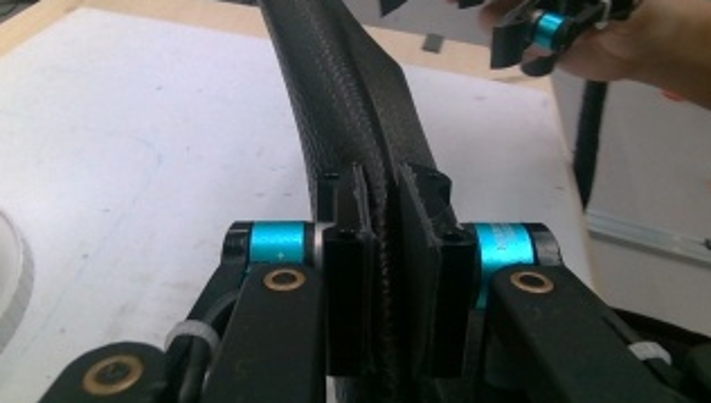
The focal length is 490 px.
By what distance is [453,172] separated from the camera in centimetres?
37.9

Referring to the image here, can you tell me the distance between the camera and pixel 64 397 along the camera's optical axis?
2.18 inches

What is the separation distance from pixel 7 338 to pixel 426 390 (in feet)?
0.79

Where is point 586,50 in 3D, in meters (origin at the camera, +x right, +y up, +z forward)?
(0.152, 0.100, 0.328)

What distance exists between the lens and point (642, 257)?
1.24 metres

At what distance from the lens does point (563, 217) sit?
359 millimetres

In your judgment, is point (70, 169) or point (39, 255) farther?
point (70, 169)

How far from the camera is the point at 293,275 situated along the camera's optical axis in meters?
0.08

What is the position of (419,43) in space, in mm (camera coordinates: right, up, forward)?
(72, 178, 555)

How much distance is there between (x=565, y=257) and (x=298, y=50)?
0.24 meters

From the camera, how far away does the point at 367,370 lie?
0.09 metres

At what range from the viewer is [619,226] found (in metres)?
1.30

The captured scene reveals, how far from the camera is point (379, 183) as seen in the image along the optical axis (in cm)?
12.7

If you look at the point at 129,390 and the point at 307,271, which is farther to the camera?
the point at 307,271

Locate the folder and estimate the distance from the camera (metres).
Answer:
(331,75), 0.160 metres

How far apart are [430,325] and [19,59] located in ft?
1.58

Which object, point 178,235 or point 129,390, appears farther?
point 178,235

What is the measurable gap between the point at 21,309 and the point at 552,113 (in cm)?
43.7
